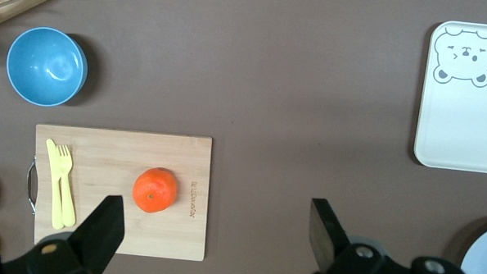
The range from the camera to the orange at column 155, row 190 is 0.535 meters.
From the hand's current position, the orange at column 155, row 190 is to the left.
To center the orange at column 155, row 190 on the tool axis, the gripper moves 0.129 meters left and 0.131 meters down.
